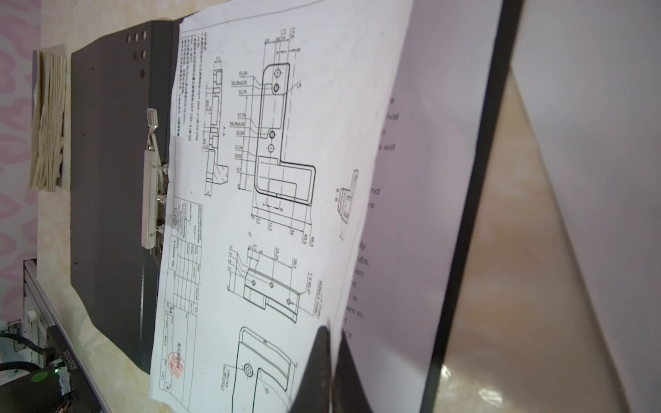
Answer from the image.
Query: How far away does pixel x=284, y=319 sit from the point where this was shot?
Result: roughly 5.4 inches
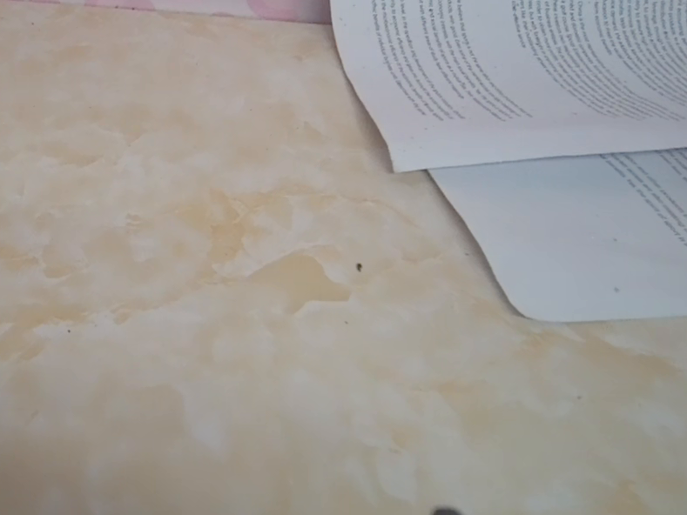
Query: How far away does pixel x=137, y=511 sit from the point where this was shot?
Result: roughly 7.1 inches
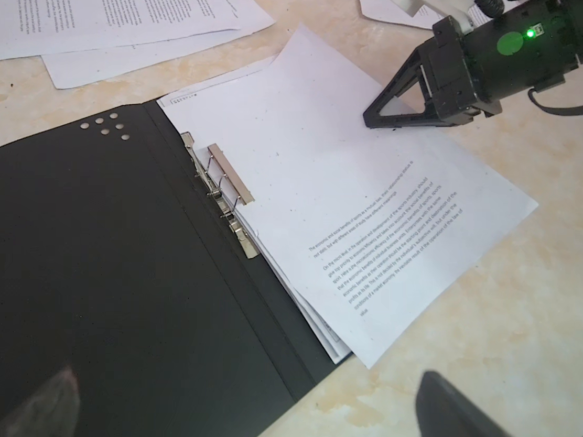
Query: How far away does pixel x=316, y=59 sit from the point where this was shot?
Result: roughly 18.0 inches
